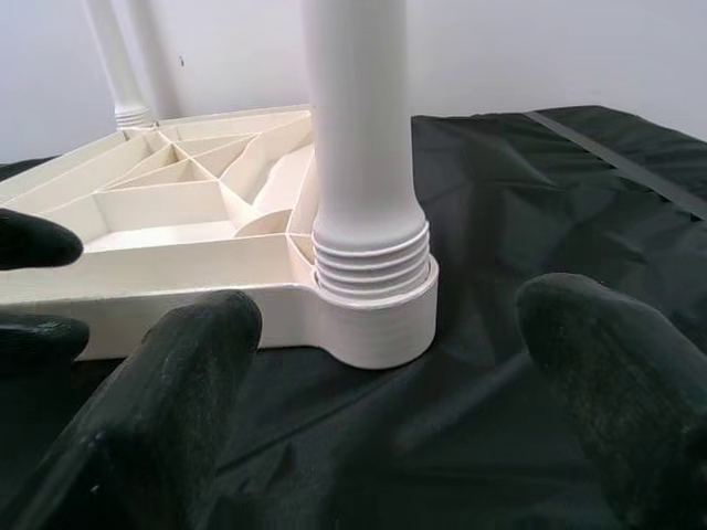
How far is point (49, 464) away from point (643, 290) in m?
0.251

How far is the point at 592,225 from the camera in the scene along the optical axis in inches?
11.36

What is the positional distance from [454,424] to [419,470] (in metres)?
0.024

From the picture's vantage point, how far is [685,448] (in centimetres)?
5.7

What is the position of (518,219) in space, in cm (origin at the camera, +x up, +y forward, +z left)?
(2.7, 30.5, -11.2)

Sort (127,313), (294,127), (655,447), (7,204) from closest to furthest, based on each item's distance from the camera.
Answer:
1. (655,447)
2. (127,313)
3. (7,204)
4. (294,127)

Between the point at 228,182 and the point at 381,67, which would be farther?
the point at 228,182

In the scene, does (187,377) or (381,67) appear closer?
(187,377)

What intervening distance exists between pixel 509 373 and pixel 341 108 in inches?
4.82

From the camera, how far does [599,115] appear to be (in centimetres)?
55.1

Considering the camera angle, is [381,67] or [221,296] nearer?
[221,296]

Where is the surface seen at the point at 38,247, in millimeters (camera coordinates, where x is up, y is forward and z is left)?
(5, 196, 140)

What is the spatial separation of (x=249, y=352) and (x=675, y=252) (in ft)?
0.849

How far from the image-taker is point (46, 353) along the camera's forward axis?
0.531 ft

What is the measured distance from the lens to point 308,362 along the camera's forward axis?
0.643ft

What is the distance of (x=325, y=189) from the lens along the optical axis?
0.568 feet

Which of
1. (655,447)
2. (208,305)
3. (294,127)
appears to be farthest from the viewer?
(294,127)

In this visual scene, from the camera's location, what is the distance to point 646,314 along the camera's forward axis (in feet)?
0.237

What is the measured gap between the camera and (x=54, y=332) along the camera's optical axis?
161 millimetres

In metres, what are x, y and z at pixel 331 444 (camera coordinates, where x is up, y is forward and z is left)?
(-0.064, 0.154, 0.008)

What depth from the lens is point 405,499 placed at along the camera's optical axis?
13.3cm

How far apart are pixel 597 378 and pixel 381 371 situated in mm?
120

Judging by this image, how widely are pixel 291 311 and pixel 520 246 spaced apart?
0.152 meters
